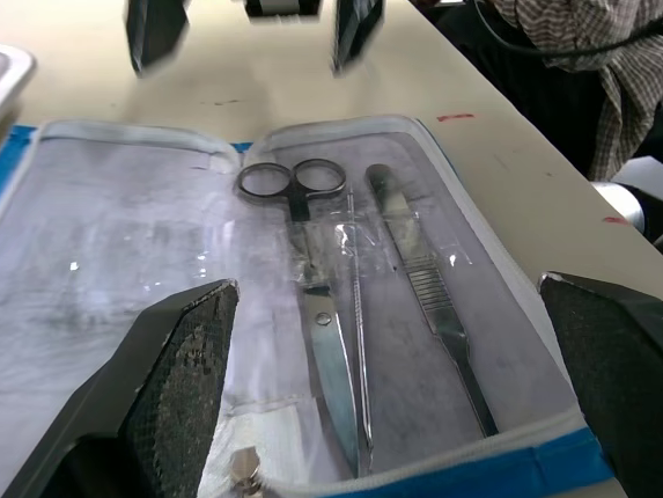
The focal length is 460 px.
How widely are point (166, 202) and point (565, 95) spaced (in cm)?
75.9

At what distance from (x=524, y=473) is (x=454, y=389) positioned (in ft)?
0.082

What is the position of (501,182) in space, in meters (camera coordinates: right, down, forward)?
(0.074, -0.029, 0.196)

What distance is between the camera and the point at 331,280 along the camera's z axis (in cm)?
14.9

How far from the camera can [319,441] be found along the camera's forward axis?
0.360ft

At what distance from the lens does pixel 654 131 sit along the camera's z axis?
755 millimetres

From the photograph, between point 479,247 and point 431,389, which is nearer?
point 431,389

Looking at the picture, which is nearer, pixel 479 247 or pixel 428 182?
pixel 479 247

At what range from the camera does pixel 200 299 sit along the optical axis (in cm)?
8.3

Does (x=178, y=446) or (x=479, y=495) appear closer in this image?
(x=178, y=446)

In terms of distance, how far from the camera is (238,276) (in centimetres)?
14.4

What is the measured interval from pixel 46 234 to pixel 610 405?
0.523 feet

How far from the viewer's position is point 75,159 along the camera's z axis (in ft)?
0.583

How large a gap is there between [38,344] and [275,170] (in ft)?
0.353

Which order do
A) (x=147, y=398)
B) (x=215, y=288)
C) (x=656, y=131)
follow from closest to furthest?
(x=147, y=398), (x=215, y=288), (x=656, y=131)

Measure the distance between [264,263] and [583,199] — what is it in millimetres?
133

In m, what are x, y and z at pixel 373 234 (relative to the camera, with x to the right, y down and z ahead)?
(0.015, -0.005, 0.163)

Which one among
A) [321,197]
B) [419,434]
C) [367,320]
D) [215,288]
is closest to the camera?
[215,288]

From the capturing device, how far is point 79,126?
19.3 centimetres

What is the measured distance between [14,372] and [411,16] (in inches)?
14.52

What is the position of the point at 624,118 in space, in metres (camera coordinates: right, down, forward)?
(0.487, -0.217, 0.733)

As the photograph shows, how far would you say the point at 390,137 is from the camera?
21.1cm

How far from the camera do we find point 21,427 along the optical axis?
0.100 metres
